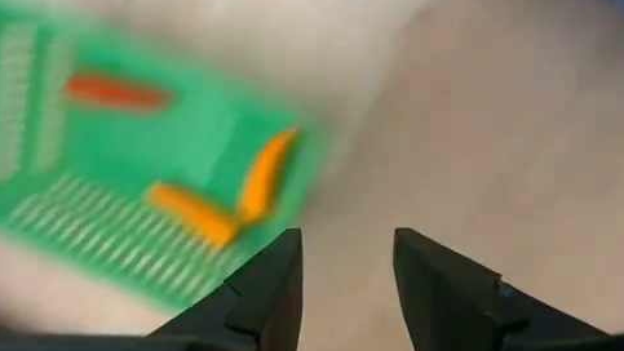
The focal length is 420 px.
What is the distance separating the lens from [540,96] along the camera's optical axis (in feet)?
0.622

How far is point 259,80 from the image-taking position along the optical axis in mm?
209

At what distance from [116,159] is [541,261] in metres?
0.239

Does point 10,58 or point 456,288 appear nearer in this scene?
point 456,288

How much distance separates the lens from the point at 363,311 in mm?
246

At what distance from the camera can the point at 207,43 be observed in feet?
0.678

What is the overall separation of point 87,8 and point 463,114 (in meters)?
0.194

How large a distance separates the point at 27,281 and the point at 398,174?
0.858 feet

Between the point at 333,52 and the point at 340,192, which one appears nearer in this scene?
the point at 333,52

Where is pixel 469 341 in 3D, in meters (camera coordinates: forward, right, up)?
(0.066, 0.025, -0.027)

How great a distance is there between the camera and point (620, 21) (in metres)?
0.174

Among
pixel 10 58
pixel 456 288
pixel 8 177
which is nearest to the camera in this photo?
pixel 456 288

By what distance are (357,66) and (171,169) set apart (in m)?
0.118

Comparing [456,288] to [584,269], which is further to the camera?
[584,269]

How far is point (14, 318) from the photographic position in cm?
29.9

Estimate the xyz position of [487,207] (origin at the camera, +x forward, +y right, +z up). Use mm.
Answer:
(211, 89, -16)

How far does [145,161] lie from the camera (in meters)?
0.236

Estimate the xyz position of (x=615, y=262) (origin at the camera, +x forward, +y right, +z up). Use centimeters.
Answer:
(21.0, 15.4, -4.4)

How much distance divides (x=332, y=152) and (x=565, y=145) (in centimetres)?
11.0

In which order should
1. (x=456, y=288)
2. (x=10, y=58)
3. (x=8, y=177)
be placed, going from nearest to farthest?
1. (x=456, y=288)
2. (x=10, y=58)
3. (x=8, y=177)

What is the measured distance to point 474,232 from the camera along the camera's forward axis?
21.7 centimetres

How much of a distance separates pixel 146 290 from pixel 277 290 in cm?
14.8

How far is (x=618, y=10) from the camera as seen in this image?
0.569 ft
